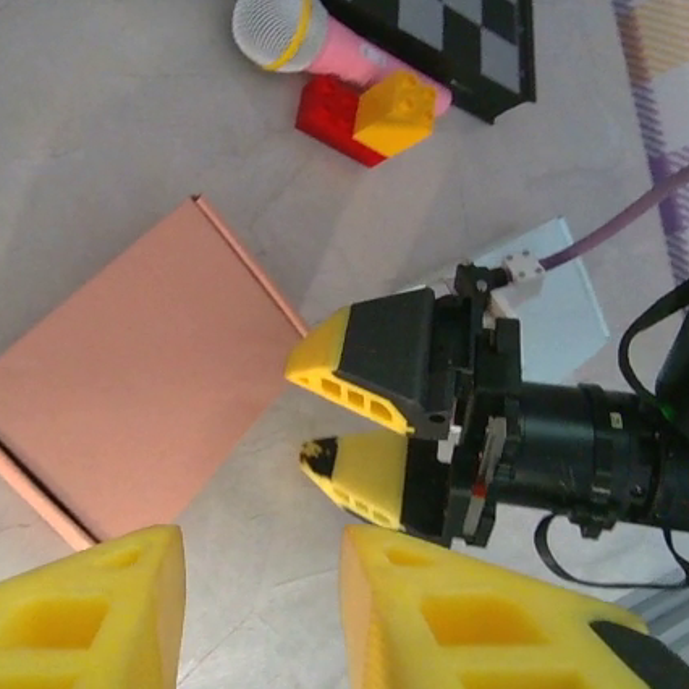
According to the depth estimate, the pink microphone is 14.2 inches from the camera.
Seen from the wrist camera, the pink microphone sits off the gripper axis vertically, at 2.5 inches up.
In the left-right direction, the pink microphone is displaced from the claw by 0.6 inches right.
